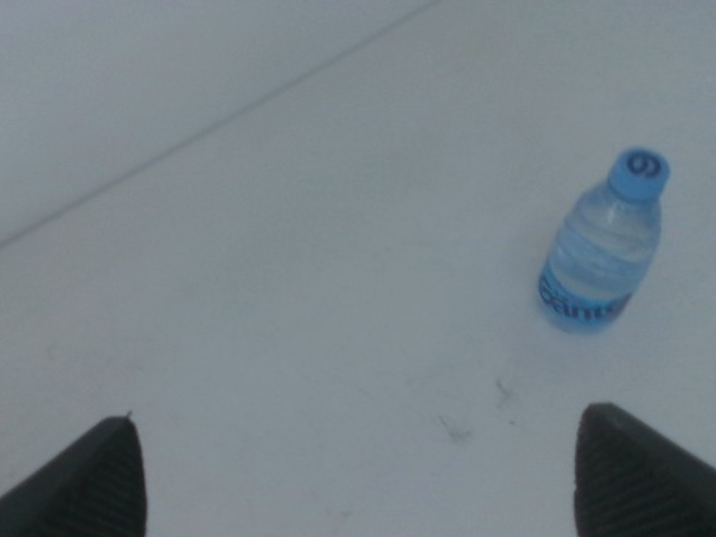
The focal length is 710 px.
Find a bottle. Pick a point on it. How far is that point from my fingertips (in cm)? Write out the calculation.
Where the fingertips would meet: pixel (363, 455), depth ≈ 11.9 cm
Bottle: pixel (603, 249), depth ≈ 45.4 cm
Ahead = object depth - fingertip depth = 45.4 - 11.9 = 33.5 cm
Right of the fingertips ≈ 16.4 cm
Down from the fingertips ≈ -5.1 cm
Total distance = √(ahead² + right² + down²) = √(33.5² + 16.4² + (-5.1)²) = 37.6 cm
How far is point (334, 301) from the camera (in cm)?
57.2
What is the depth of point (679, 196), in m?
0.606
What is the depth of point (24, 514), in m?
0.084
